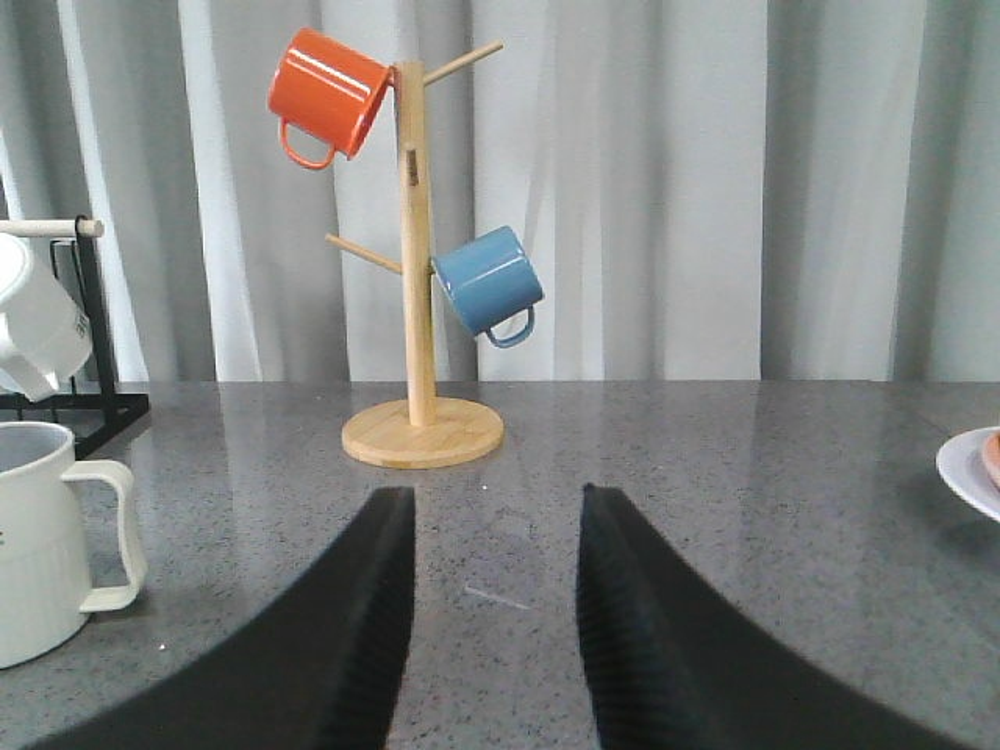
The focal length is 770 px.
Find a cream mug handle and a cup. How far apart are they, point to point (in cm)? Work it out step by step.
Cream mug handle: pixel (116, 475), depth ≈ 37.3 cm
Cup: pixel (488, 277), depth ≈ 57.8 cm
Offset in the image plane ≈ 21.2 cm
Depth offset = 57.8 - 37.3 = 20.5 cm
Total distance = sqrt(offset in the image plane^2 + depth offset^2) = sqrt(21.2^2 + 20.5^2) = 29.5 cm
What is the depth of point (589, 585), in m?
0.10
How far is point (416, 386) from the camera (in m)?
0.62
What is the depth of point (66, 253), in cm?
64.0
